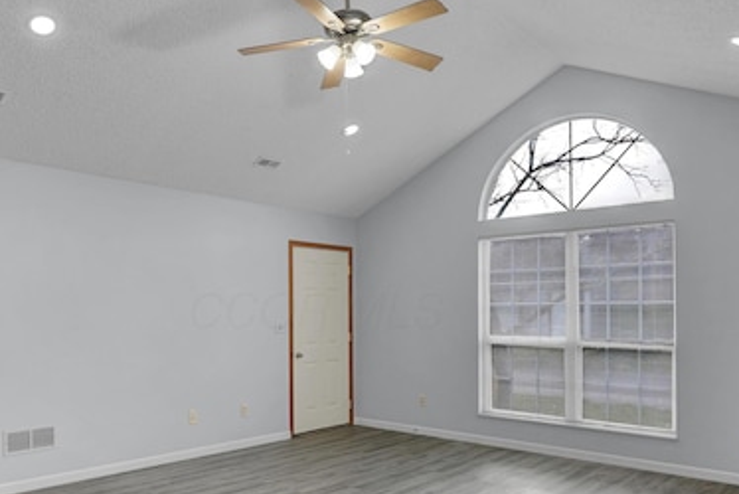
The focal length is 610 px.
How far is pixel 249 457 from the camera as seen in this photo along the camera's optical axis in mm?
5575

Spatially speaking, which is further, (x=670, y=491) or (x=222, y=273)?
(x=222, y=273)

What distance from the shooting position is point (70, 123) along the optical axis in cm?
437

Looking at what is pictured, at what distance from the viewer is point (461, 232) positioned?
21.9 feet

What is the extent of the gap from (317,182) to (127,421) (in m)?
3.01

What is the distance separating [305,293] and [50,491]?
11.0 ft

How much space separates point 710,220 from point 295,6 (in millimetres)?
3710

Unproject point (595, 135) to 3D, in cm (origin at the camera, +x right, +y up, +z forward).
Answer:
(208, 101, 600)

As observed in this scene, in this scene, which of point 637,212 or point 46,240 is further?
point 637,212

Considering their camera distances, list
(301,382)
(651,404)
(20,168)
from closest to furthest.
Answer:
(20,168), (651,404), (301,382)

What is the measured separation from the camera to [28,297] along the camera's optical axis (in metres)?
4.53

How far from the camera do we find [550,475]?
202 inches

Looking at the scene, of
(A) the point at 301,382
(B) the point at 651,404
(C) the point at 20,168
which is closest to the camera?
(C) the point at 20,168

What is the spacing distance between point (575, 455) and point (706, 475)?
3.46 ft

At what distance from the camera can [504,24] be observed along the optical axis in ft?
16.5

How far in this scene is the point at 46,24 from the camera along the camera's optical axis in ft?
11.5

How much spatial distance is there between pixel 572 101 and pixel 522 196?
3.19 ft

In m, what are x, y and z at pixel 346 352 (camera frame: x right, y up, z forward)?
(-0.29, -1.30, 7.32)

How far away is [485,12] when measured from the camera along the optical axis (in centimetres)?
475

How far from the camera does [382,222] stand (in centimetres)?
734

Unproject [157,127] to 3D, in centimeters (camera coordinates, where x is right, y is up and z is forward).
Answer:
(-167, 92, 473)

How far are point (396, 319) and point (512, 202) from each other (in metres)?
1.84

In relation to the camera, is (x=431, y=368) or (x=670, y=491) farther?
(x=431, y=368)
